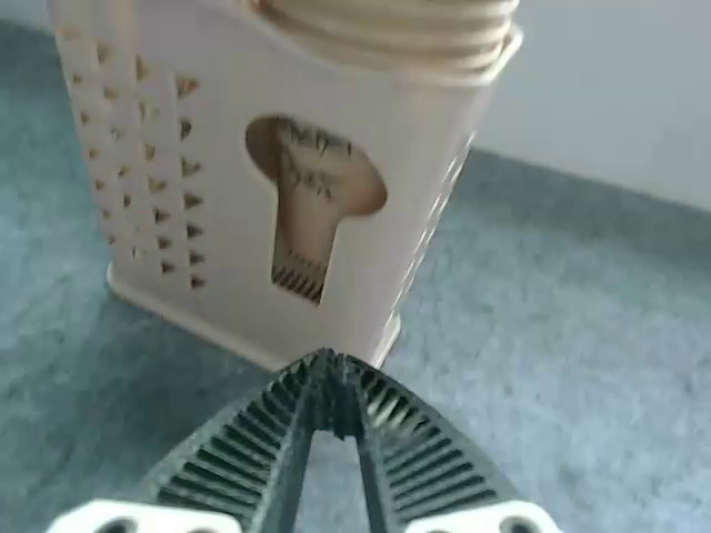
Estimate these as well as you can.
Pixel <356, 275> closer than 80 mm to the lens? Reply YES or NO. NO
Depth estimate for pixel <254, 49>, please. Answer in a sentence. From the lens, pixel <254, 49> is about 133 mm away.
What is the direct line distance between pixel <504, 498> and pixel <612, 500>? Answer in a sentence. Between pixel <504, 498> and pixel <612, 500>, the distance is 177 mm.
